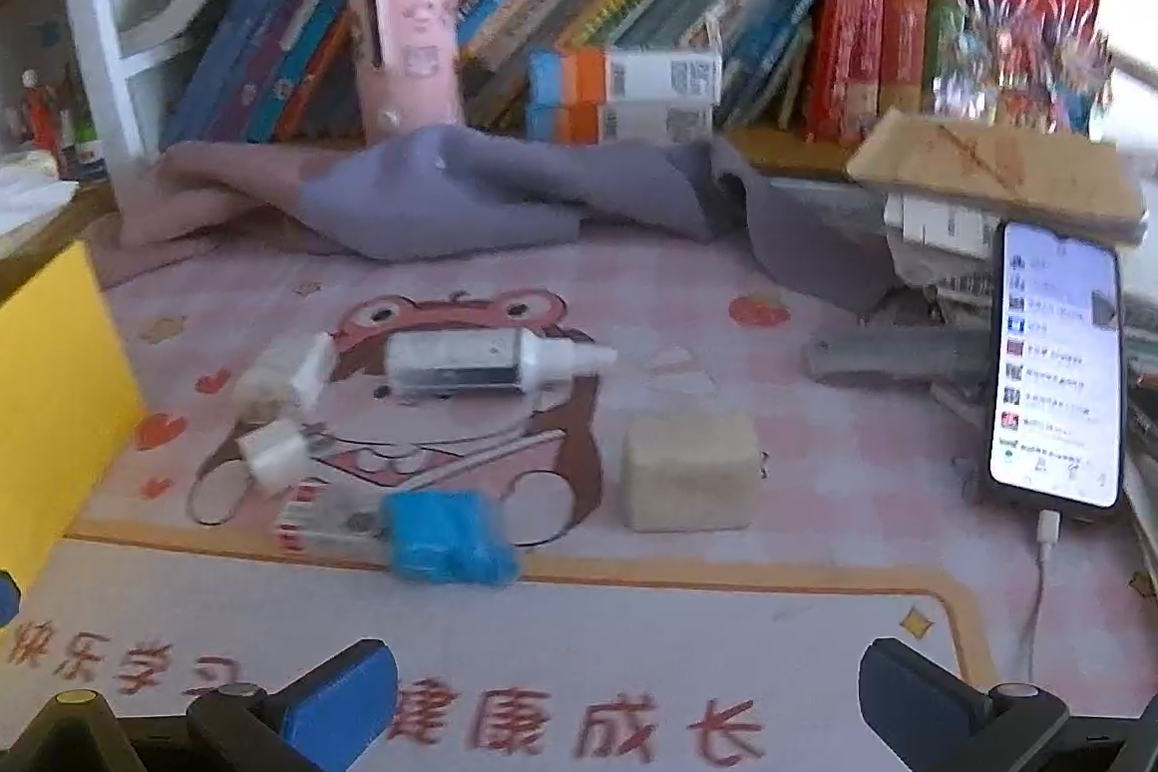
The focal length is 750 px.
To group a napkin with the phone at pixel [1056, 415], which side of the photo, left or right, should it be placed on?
right
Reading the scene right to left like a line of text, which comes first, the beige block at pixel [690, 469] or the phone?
the phone
